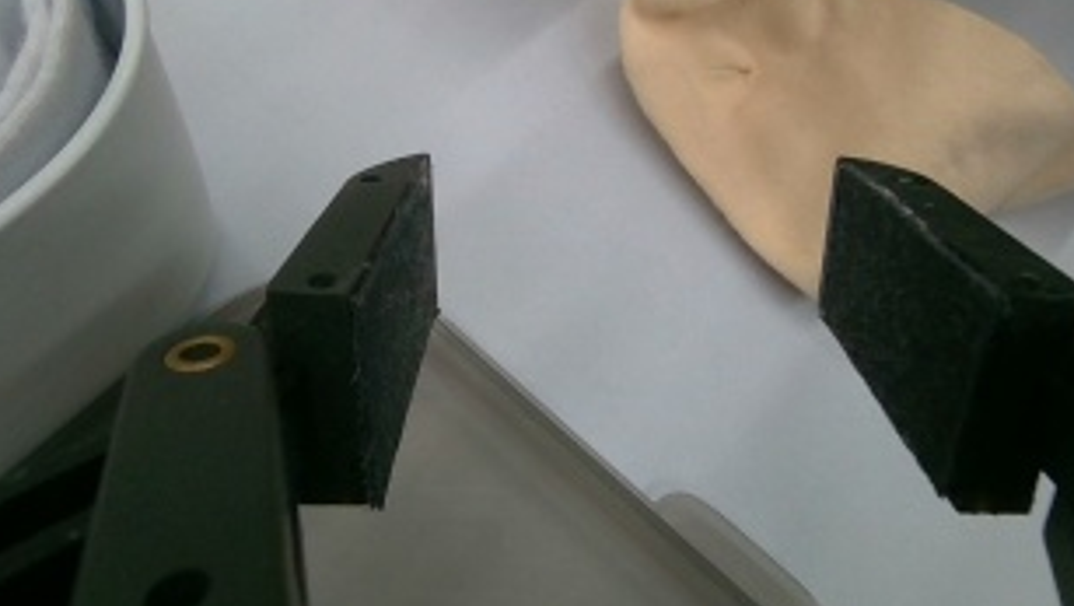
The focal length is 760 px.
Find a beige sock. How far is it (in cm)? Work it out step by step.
Location: (799, 64)
Edges: (731, 224), (951, 3)
Span in pixels = sqrt((951 - 731)^2 + (224 - 3)^2) = 312 px
True span ≈ 7.9 cm
Depth = focal length * true span / span in pixels = 760 * 7.9 / 312 = 19.2 cm
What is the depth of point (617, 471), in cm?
16.5
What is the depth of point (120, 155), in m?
0.108
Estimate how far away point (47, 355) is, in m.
0.122
